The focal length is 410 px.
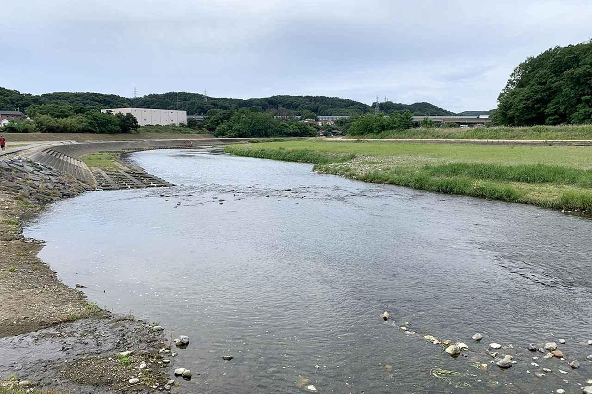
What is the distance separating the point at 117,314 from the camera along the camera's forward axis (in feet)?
27.8

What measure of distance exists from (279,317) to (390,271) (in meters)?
4.21

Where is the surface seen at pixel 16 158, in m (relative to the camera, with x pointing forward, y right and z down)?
(32.81, -22.52, -3.13)

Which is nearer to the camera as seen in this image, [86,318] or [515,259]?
[86,318]

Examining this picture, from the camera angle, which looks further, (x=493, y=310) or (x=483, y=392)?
(x=493, y=310)

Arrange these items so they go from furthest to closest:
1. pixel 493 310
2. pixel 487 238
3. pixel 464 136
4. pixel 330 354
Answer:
pixel 464 136
pixel 487 238
pixel 493 310
pixel 330 354

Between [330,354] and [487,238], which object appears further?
[487,238]

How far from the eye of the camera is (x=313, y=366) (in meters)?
6.69

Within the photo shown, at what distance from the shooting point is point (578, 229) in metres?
15.6

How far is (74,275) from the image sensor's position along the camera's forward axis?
36.2 feet

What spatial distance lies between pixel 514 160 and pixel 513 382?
30831 millimetres

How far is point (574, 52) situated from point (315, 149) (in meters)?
51.7

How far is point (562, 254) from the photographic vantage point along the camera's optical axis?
1251cm

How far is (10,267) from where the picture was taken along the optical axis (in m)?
10.5

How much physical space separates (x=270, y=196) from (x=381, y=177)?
32.1 feet

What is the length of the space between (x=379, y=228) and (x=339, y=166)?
22.8 meters

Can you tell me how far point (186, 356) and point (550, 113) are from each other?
279 ft

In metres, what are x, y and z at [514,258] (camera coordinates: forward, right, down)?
(12.33, 6.61, 1.88)

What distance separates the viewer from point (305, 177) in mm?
35281

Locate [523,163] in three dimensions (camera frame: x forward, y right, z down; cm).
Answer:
(2973, 1665, -247)

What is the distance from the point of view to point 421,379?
6328 mm

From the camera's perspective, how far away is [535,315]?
8.51 meters

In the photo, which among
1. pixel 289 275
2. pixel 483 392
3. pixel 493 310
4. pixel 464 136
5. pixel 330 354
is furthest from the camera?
pixel 464 136
